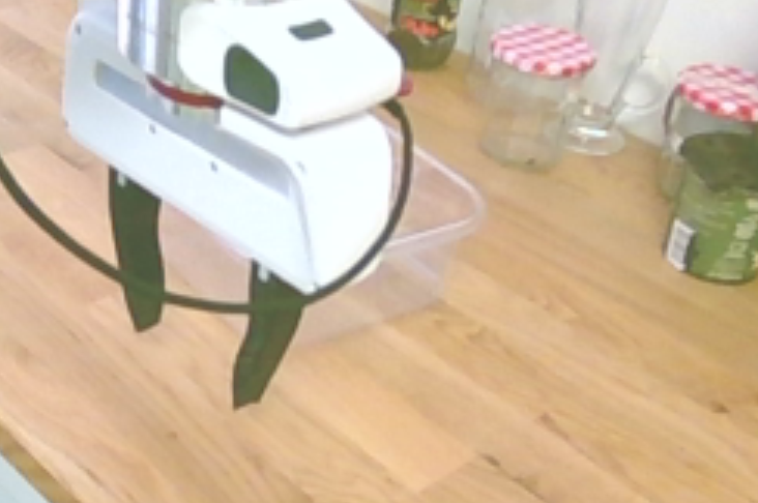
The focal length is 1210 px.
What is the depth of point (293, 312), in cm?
58.2
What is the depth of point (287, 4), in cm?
49.7
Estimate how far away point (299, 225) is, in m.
0.516
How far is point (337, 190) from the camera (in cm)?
49.5
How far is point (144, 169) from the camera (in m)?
0.587
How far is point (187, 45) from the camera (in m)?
0.495
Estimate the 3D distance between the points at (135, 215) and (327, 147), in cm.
16.3
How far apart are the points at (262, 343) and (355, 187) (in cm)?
10.8
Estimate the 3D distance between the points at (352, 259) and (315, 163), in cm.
5.1
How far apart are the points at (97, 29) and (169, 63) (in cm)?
8.7
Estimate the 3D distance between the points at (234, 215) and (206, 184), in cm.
2.1
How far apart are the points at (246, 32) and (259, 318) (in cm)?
14.2
